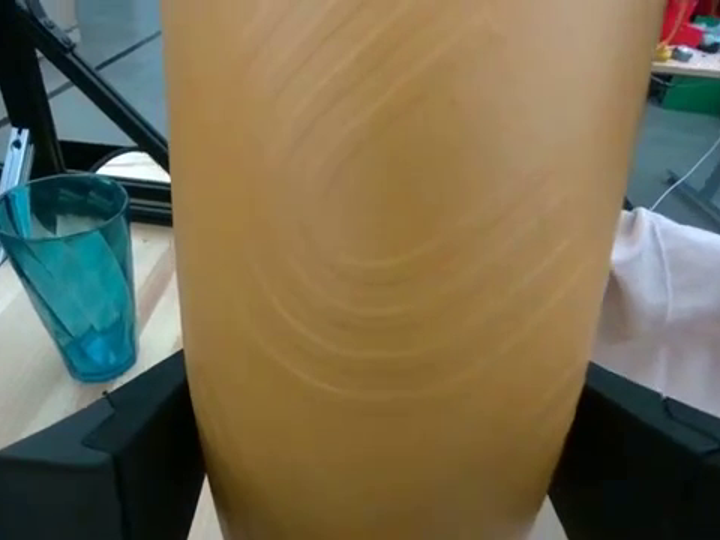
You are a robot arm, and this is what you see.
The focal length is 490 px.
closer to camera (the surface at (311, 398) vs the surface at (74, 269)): The surface at (311, 398)
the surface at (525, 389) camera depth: 66mm
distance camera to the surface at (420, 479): 66mm
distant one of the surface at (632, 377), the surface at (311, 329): The surface at (632, 377)
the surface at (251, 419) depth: 67mm
